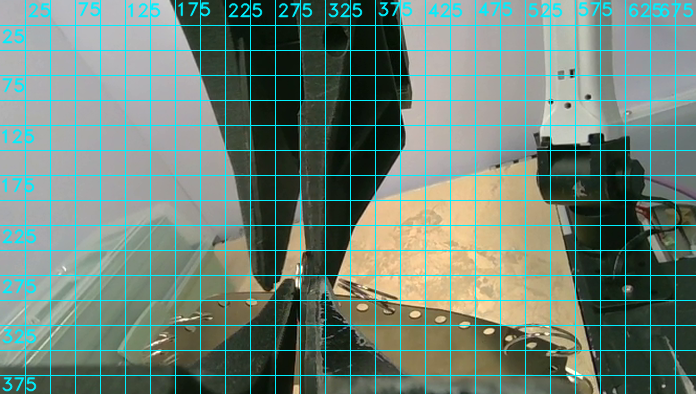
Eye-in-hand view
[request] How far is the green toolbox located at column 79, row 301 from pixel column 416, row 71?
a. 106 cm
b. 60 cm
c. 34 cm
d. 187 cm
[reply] b
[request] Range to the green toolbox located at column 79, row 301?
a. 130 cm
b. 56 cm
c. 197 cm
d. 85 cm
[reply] b
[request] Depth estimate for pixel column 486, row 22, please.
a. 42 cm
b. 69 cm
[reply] b
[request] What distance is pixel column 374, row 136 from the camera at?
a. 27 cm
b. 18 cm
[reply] b
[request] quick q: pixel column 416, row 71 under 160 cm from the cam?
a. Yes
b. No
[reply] a
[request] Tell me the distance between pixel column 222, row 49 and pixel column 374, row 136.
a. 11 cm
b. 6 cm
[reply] b
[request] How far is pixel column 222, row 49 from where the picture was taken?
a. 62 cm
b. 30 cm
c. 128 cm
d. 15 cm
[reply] d
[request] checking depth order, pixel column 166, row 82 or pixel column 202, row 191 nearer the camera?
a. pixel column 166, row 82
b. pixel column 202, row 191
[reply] a
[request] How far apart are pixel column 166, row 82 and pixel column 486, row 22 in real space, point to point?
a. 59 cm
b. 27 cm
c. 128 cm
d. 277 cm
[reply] a
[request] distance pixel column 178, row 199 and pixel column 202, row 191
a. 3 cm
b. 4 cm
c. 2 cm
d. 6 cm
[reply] d
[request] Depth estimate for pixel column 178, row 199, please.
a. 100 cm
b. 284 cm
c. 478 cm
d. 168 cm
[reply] a
